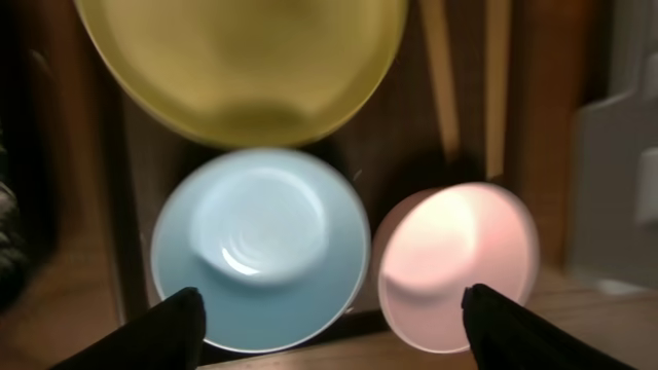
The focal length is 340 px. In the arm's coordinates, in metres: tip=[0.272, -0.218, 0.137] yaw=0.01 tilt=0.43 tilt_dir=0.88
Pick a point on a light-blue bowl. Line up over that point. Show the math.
Light-blue bowl: at (261, 235)
Where the gripper would land: (272, 210)
Error right in the picture ≈ -0.007 m
Error up in the picture ≈ -0.017 m
Picture right, in the arm's axes = (cos(yaw), sin(yaw)) = (cos(0.01), sin(0.01)) = (1.000, 0.010)
Picture up, in the arm's axes = (-sin(yaw), cos(yaw)) = (-0.010, 1.000)
Move = error right × picture right + error up × picture up = -0.007 × (1.000, 0.010) + (-0.017) × (-0.010, 1.000) = (-0.007, -0.017) m
Goal = tip + move = (0.272, -0.218) + (-0.007, -0.017) = (0.265, -0.235) m
Length of the move = √((-0.007)² + (-0.017)²) = 0.018 m
Already lined up (within 0.02 m)? 0.018 < 0.02, so yes
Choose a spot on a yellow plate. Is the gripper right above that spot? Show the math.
Yellow plate: at (254, 72)
Where the gripper would land: (272, 210)
Error right in the picture ≈ -0.010 m
Error up in the picture ≈ 0.091 m
Picture right, in the arm's axes = (cos(yaw), sin(yaw)) = (cos(0.01), sin(0.01)) = (1.000, 0.010)
Picture up, in the arm's axes = (-sin(yaw), cos(yaw)) = (-0.010, 1.000)
Move = error right × picture right + error up × picture up = -0.010 × (1.000, 0.010) + 0.091 × (-0.010, 1.000) = (-0.011, 0.091) m
Goal = tip + move = (0.272, -0.218) + (-0.011, 0.091) = (0.261, -0.127) m
Length of the move = √((-0.011)² + 0.091²) = 0.092 m
Lined up (within 0.02 m)? 0.092 ≥ 0.02, so no
